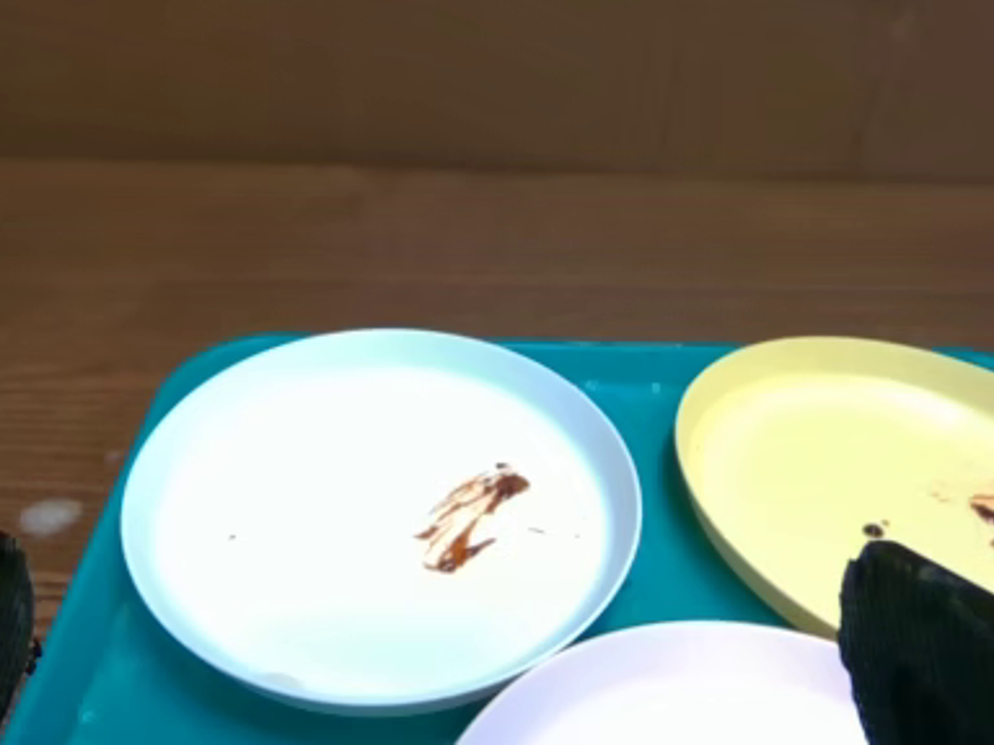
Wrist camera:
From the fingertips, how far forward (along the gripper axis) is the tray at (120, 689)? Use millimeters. ~104 mm
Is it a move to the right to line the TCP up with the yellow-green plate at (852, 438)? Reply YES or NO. YES
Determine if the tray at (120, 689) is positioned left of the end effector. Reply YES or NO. YES
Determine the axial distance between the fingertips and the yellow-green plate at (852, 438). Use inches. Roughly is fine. ~9 in
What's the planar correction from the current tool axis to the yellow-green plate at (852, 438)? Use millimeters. right: 181 mm, down: 149 mm
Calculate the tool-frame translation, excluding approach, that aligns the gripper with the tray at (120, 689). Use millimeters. left: 97 mm, down: 153 mm
